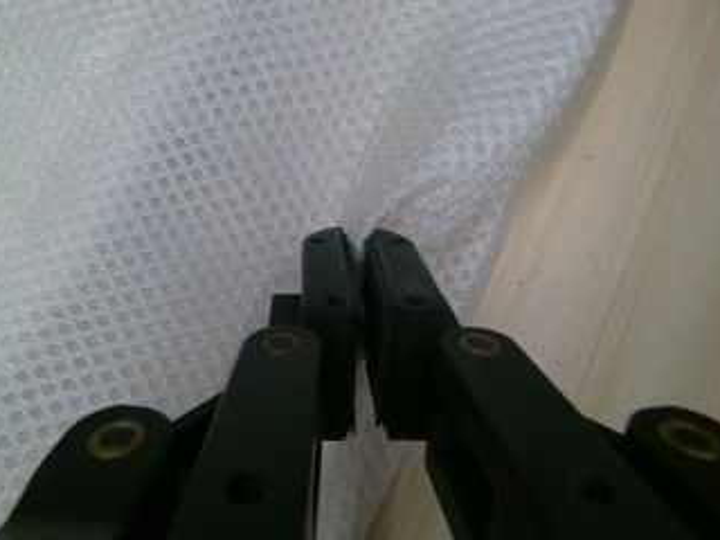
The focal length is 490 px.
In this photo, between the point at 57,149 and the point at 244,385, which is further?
the point at 57,149

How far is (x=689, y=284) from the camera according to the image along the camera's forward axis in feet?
0.403

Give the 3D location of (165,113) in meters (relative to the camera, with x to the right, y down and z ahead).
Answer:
(-0.046, -0.037, 0.111)

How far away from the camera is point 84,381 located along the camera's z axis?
10.3 centimetres

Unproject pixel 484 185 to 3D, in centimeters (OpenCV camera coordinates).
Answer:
(2.6, -1.8, 10.5)

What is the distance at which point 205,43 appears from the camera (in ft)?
0.385

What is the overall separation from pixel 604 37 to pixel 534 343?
0.080 metres

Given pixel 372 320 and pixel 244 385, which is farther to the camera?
pixel 372 320

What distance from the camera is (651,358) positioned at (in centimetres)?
12.0

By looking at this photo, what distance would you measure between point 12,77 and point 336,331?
4.63 inches

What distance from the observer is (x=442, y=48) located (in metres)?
0.113

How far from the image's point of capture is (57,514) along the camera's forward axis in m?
0.047

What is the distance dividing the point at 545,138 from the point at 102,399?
117mm

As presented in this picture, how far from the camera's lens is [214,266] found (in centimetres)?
10.6

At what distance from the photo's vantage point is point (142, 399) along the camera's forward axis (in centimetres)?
10.3

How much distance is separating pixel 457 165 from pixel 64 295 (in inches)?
3.61

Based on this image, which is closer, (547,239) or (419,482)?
(419,482)

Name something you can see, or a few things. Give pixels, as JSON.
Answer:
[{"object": "mesh cloth", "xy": [122, 183]}]
